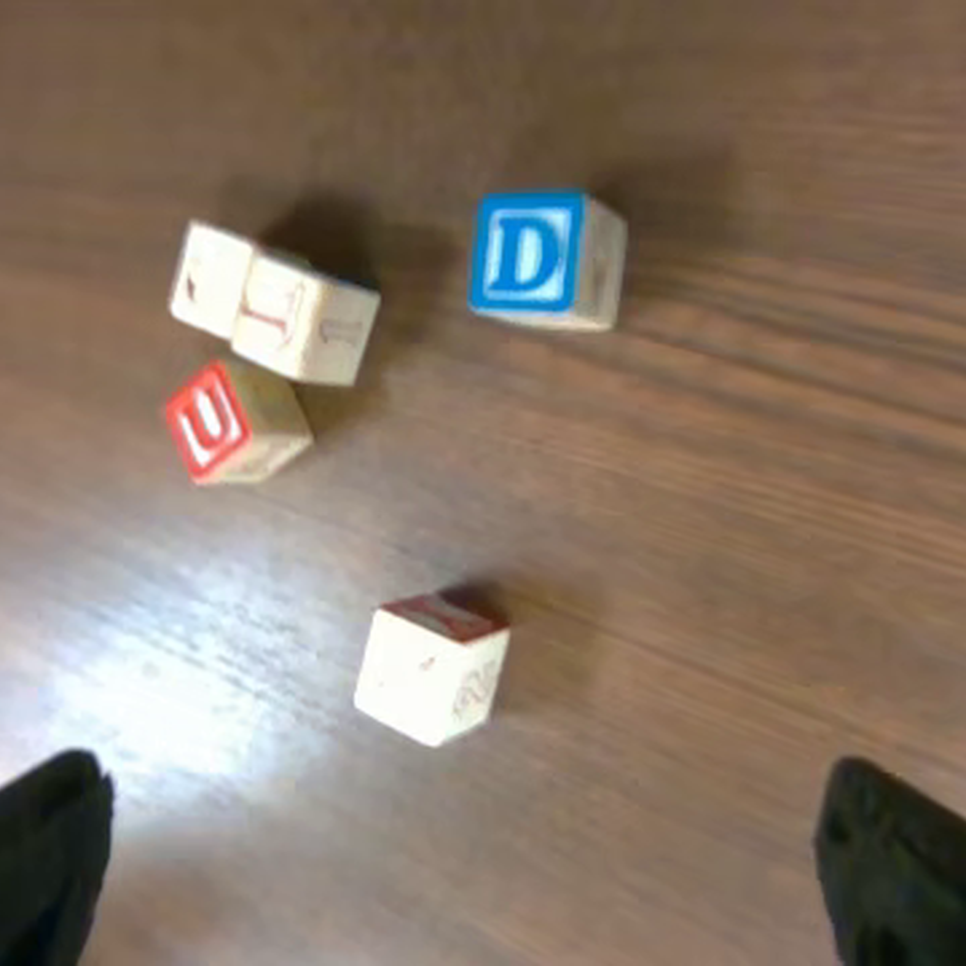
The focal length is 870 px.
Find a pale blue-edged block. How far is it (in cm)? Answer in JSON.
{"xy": [538, 261], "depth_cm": 21.9}
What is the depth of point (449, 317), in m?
0.269
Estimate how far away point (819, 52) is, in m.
0.214
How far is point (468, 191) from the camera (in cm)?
26.5
